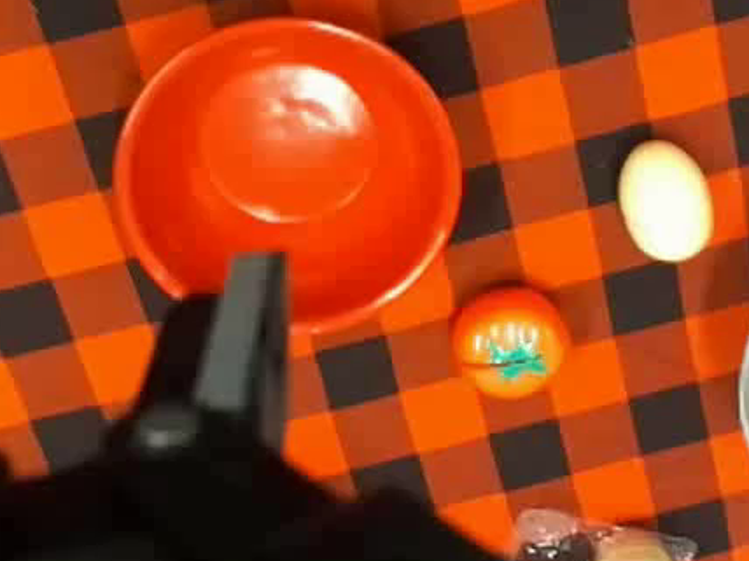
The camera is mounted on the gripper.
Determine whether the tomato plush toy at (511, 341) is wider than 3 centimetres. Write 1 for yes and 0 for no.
1
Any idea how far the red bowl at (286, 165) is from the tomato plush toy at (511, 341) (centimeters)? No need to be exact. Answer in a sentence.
Going straight from the red bowl at (286, 165) to the tomato plush toy at (511, 341) covers 15 centimetres.
